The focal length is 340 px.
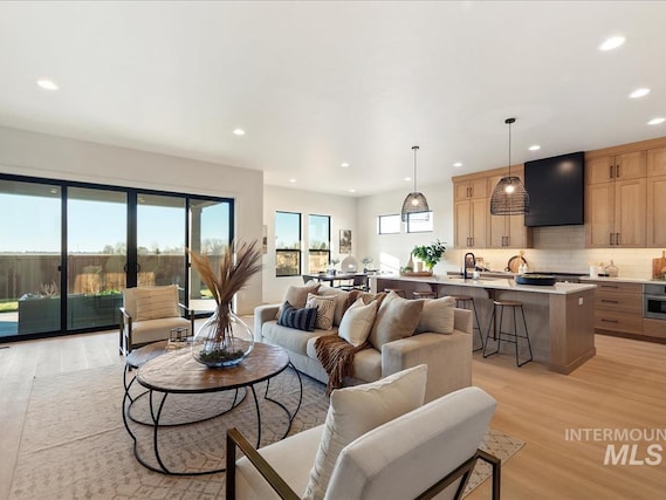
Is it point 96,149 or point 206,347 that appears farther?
point 96,149

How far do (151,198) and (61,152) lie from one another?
1348 millimetres

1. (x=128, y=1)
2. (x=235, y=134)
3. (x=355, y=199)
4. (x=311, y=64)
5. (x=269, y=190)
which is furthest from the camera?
(x=355, y=199)

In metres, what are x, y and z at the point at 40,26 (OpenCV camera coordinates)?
(-2.19, -1.68, 2.54)

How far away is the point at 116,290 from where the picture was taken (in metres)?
5.59

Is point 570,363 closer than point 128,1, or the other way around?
point 128,1

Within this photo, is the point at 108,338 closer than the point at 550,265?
Yes

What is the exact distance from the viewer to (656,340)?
474cm

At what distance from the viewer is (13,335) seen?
4826mm

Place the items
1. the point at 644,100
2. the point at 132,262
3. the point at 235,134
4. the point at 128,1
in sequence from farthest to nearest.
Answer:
the point at 132,262, the point at 235,134, the point at 644,100, the point at 128,1

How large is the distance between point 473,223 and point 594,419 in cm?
503

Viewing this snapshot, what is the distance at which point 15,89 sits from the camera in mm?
3516

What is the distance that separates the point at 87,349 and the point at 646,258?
8366 millimetres

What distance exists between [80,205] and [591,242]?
8.30 m

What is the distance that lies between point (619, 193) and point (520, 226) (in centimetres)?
155

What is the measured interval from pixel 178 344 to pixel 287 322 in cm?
114

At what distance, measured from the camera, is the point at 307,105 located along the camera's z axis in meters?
3.83

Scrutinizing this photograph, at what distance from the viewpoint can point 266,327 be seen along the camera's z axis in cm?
391

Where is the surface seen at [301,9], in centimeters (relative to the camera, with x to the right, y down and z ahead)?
(-22, -165, 232)

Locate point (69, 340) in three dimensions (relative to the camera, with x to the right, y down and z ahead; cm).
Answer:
(-385, 132, 495)

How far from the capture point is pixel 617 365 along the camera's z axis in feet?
12.5

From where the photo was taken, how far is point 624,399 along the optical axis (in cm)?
296

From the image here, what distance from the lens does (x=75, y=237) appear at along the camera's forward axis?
5.24 m
